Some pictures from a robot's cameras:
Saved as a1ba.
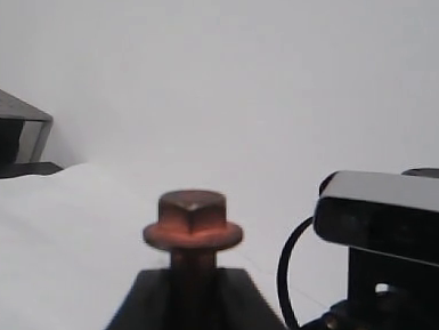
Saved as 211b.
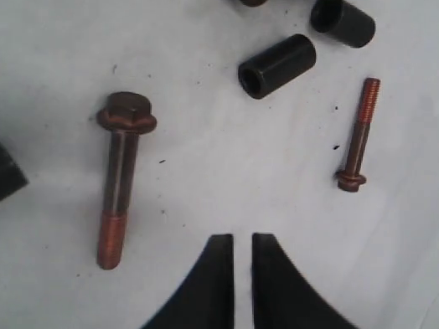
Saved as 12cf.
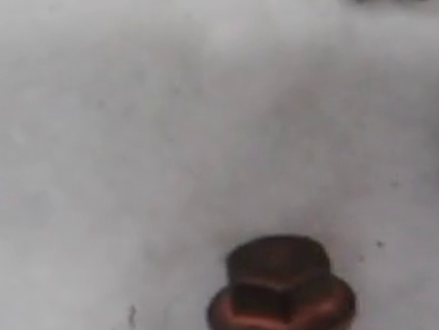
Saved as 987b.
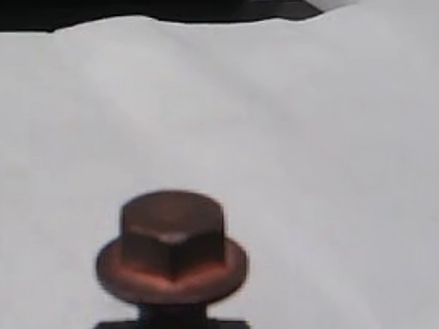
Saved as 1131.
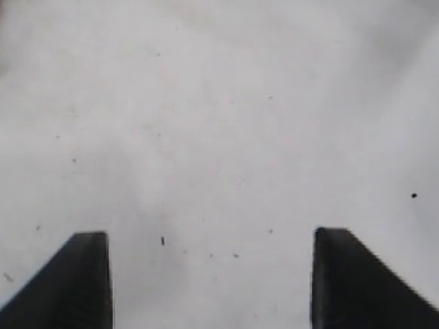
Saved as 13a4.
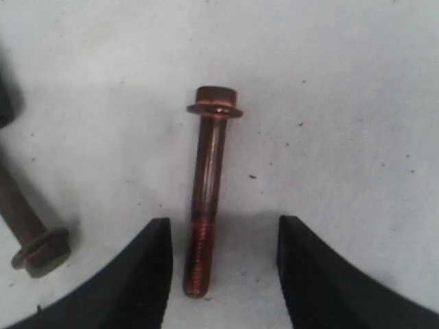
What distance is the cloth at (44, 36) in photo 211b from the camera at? 12.9 cm
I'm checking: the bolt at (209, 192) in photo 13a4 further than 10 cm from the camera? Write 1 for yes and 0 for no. 1
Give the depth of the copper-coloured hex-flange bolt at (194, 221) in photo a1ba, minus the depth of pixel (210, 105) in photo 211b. -7.7 cm
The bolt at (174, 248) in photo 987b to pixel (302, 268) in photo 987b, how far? 33.9 cm
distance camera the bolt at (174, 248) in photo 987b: 9.5 cm
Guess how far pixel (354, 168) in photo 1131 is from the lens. 24.5 cm
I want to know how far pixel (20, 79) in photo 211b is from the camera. 12.9 cm
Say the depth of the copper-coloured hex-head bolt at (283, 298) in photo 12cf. 10.9 cm
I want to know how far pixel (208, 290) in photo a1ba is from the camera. 10.6 cm
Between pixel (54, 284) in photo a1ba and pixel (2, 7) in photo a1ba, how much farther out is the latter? 39.9 cm
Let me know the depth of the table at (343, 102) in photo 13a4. 13.6 cm
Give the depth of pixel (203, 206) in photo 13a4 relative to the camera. 12.5 cm
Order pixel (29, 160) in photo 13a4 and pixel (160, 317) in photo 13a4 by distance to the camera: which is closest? Pixel (160, 317) in photo 13a4
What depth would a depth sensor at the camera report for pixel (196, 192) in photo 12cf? 11.9 cm
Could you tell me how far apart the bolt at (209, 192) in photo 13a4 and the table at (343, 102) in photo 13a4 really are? 6.4 cm
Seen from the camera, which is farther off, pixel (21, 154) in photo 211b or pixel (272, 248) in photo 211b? Pixel (21, 154) in photo 211b
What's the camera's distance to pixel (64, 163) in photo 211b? 14.9 cm
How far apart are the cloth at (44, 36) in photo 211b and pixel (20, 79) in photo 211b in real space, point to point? 1.5 cm
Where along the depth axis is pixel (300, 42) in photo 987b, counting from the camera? 70.1 cm
